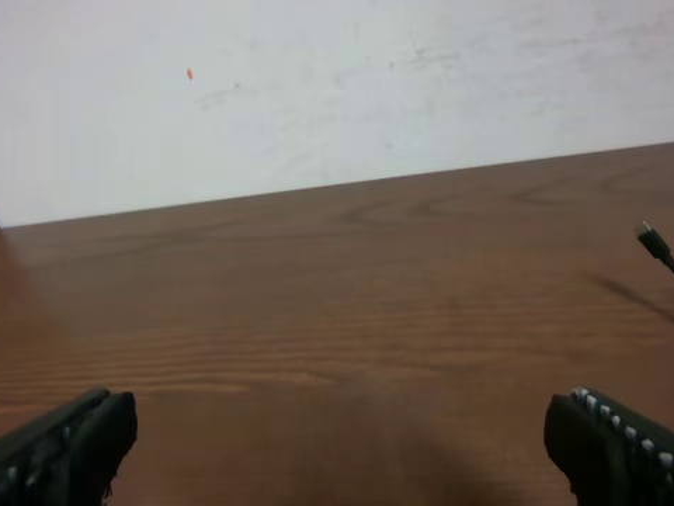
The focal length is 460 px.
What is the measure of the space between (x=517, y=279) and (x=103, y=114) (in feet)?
1.730

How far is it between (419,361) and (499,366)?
0.179ft

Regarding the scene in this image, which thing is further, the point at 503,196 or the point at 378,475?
the point at 503,196

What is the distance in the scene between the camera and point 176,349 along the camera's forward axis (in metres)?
0.378

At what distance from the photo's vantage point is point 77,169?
61.6 centimetres

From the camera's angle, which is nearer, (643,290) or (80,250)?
(643,290)

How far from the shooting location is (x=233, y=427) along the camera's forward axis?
30.1 centimetres

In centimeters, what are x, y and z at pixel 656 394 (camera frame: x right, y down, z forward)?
(19.5, 8.6, 27.3)

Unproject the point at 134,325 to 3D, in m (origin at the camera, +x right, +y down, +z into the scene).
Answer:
(-0.184, 0.065, 0.414)

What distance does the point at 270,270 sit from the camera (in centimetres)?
45.9

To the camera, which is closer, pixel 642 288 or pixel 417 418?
pixel 417 418

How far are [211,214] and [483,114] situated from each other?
14.54 inches

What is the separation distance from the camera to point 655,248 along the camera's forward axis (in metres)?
0.288

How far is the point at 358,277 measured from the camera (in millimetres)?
426

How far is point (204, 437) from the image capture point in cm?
29.8

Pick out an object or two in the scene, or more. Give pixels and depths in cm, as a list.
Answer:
- pale wall [311, 85]: 55.4 cm

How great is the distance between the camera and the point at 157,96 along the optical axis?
565mm

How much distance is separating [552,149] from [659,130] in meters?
0.133
